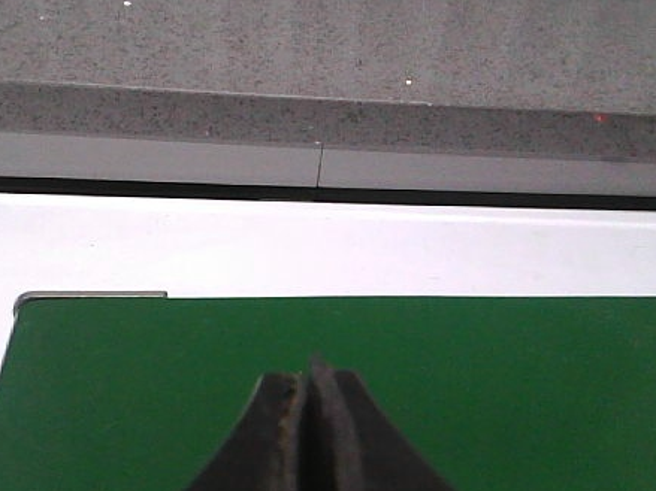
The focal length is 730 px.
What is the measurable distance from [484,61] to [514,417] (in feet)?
1.138

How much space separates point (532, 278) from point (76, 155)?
1.174 ft

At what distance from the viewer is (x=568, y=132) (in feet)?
1.886

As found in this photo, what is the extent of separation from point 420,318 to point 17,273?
0.918 feet

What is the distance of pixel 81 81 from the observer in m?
0.519

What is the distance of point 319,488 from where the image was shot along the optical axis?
108mm

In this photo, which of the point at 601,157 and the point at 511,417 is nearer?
the point at 511,417

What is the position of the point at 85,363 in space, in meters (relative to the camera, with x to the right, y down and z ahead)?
(-0.119, 0.058, 0.358)

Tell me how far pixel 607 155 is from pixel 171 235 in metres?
0.349

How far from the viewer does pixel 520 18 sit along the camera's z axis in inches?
27.35

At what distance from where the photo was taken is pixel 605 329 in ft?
1.365

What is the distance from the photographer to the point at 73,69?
531 mm

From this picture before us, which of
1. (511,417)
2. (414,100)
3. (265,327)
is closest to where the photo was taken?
(511,417)

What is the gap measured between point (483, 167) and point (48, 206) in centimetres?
34.4

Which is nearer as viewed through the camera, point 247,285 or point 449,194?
point 247,285

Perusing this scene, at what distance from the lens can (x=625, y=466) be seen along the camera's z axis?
34.4 cm

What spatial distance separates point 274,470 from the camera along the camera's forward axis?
0.086 metres

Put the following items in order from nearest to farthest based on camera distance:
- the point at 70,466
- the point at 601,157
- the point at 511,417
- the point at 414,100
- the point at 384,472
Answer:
1. the point at 384,472
2. the point at 70,466
3. the point at 511,417
4. the point at 414,100
5. the point at 601,157

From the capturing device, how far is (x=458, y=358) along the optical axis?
0.386 meters

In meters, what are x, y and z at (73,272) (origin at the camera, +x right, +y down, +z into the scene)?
(-0.177, 0.019, 0.505)

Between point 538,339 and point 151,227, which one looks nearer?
point 538,339

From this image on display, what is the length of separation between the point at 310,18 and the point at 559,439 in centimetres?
43.4

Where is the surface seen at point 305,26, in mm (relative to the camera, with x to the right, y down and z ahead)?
(-19, -189, 633)
